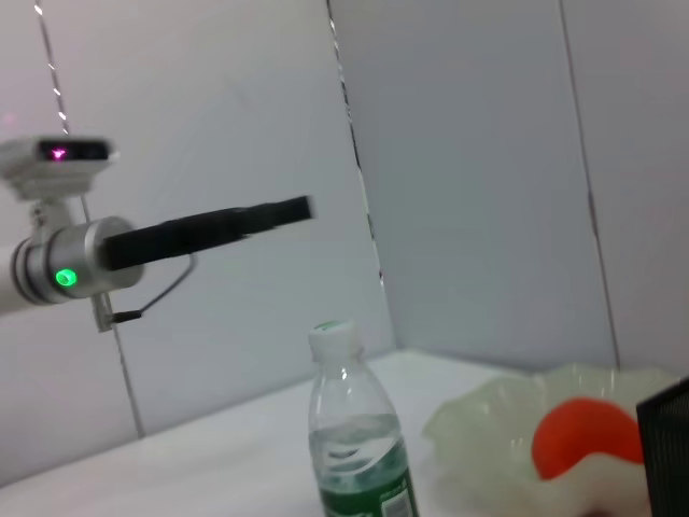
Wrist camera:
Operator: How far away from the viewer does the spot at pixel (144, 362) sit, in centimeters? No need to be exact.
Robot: 86 centimeters
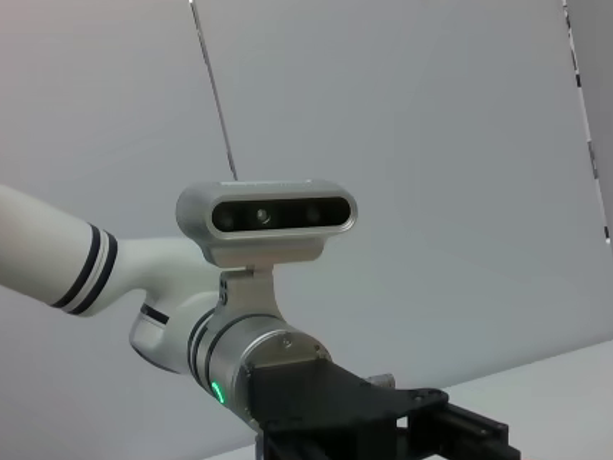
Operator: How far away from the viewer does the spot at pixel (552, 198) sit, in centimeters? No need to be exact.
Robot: 98 centimeters
